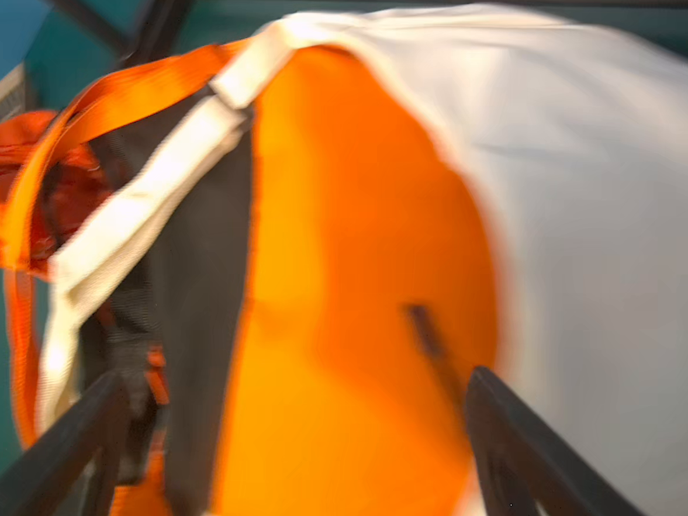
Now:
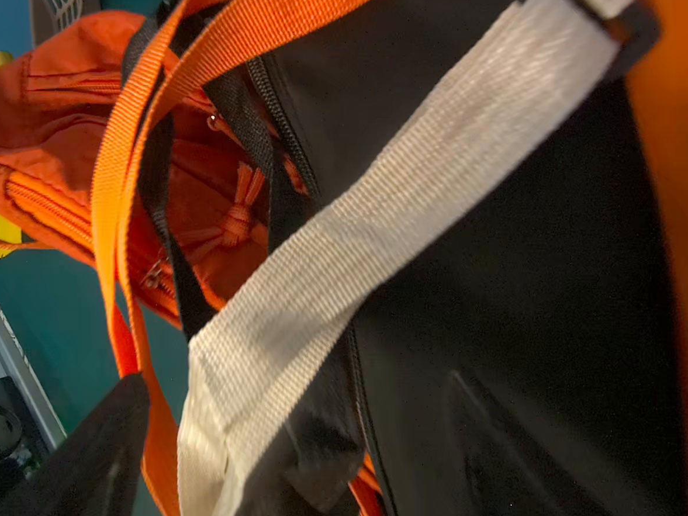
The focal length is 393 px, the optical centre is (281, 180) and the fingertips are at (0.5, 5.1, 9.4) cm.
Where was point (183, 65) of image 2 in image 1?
[70, 130]
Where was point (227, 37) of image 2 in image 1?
[94, 119]
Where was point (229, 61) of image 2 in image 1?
[97, 131]
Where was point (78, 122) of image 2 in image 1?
[6, 173]
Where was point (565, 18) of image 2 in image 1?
[216, 110]
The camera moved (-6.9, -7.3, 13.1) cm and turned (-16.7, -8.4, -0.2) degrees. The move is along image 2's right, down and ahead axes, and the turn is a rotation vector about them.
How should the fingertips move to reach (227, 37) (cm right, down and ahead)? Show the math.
In image 1: (94, 119)
Lens distortion: small
Corrected for the turn = (94, 119) rotated by (16.7, 8.4, 0.2) degrees = (148, -1)
Shift in x = 148 - 227 = -79 px
Pixels from centre = 148 - 281 = -133 px
Depth = (focal length * move right - pixels from centre * move ahead) / shift = (393 * (-6.9) - (-133) * 13.1) / (-79) = (-2711.7 - (-1742.3)) / (-79) = -969.4 / (-79) = 12.3 cm
Right of the camera ~ -1.7 cm
Down from the camera ~ -4.2 cm
Offset = (right, down, depth) - fingertips = (-1.7, -4.2, 12.3) - (0.5, 5.1, 9.4) = (-2.2, -9.3, 2.9) cm
Between the fingers? no
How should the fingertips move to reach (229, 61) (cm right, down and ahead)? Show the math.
In image 1: (97, 131)
Lens distortion: small
Corrected for the turn = (97, 131) rotated by (16.7, 8.4, 0.2) degrees = (152, 13)
Shift in x = 152 - 229 = -77 px
Pixels from centre = 152 - 281 = -129 px
Depth = (focal length * move right - pixels from centre * move ahead) / shift = (393 * (-6.9) - (-129) * 13.1) / (-77) = (-2711.7 - (-1689.9)) / (-77) = -1021.8 / (-77) = 13.3 cm
Right of the camera ~ -1.8 cm
Down from the camera ~ -3.7 cm
Offset = (right, down, depth) - fingertips = (-1.8, -3.7, 13.3) - (0.5, 5.1, 9.4) = (-2.3, -8.8, 3.9) cm
Between the fingers? no
